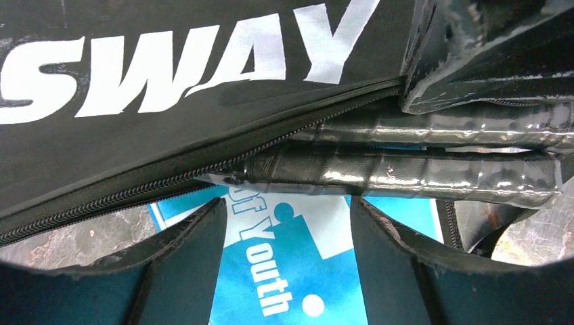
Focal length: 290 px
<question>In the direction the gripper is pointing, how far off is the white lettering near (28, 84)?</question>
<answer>0.072 meters.</answer>
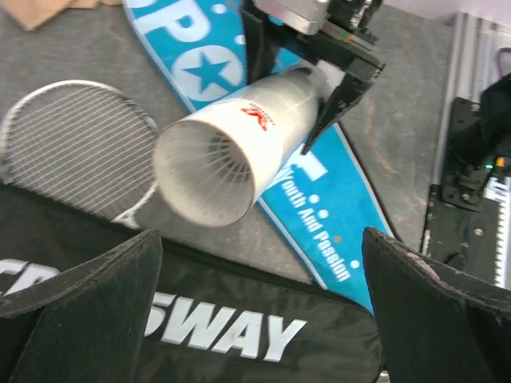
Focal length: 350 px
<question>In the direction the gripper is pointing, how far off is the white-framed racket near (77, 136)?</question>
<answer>0.290 meters.</answer>
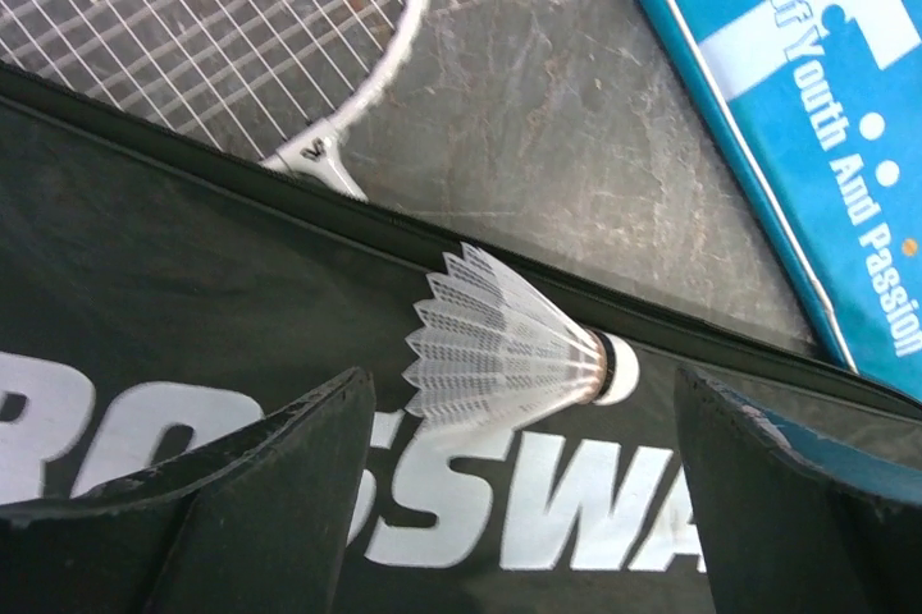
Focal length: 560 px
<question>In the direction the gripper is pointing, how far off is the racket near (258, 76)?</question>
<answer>0.110 meters.</answer>
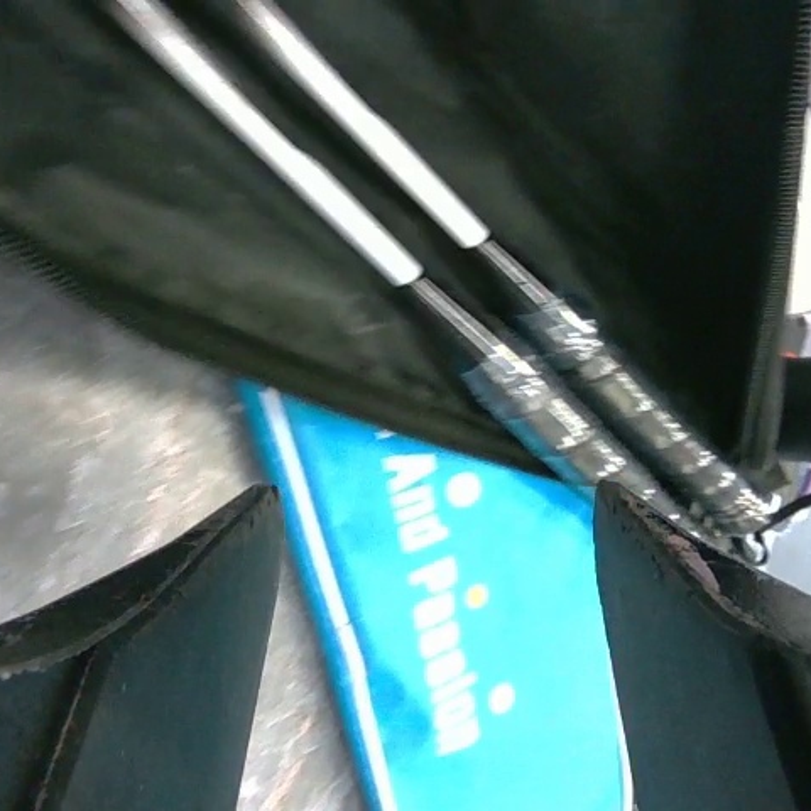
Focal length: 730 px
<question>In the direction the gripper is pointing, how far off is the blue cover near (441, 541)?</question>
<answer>0.043 meters.</answer>
